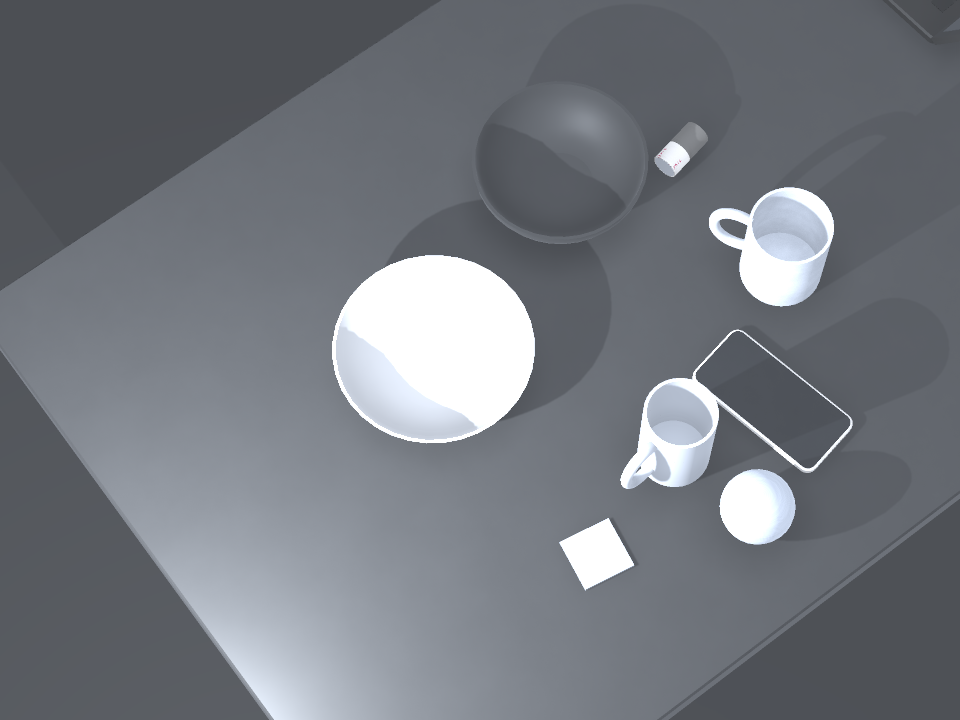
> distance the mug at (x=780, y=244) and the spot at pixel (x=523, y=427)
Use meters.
0.30
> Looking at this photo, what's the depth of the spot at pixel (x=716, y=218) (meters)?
2.15
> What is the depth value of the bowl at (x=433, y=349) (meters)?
2.18
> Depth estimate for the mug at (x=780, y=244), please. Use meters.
2.21
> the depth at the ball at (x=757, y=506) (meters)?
2.05
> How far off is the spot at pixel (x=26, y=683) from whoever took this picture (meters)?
2.85
